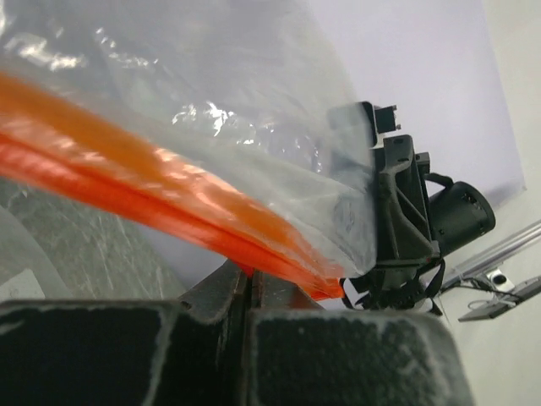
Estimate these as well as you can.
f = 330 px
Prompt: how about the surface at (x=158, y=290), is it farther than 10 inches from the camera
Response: yep

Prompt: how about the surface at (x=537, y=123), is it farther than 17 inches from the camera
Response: yep

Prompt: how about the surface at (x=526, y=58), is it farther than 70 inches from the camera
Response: nope

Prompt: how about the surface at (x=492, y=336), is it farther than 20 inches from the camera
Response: yep

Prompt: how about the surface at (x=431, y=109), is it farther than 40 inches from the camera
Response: nope

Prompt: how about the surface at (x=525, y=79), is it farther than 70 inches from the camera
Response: nope

